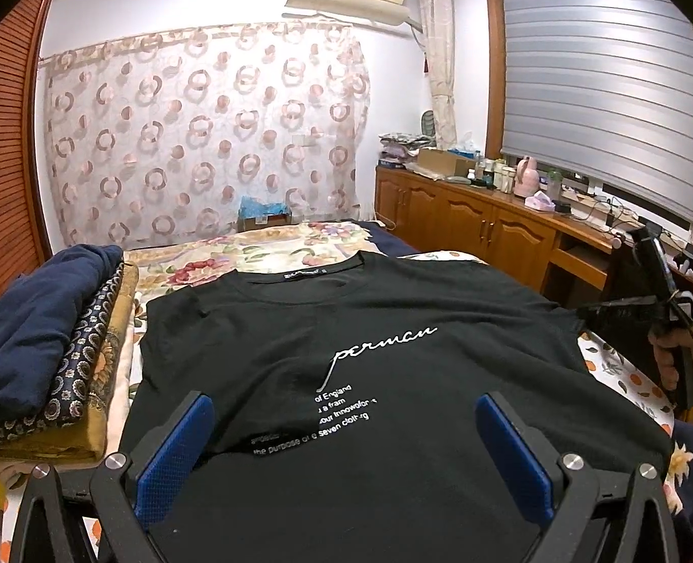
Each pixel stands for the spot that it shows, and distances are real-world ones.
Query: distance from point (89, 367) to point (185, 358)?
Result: That's roughly 0.1 metres.
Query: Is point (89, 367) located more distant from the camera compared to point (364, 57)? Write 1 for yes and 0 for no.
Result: 0
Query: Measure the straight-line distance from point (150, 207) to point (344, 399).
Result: Straight line: 1.9 metres.
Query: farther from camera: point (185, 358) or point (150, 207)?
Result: Farther: point (150, 207)
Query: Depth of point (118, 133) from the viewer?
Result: Estimated at 1.4 metres.
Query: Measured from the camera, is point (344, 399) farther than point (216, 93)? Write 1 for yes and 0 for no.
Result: 0
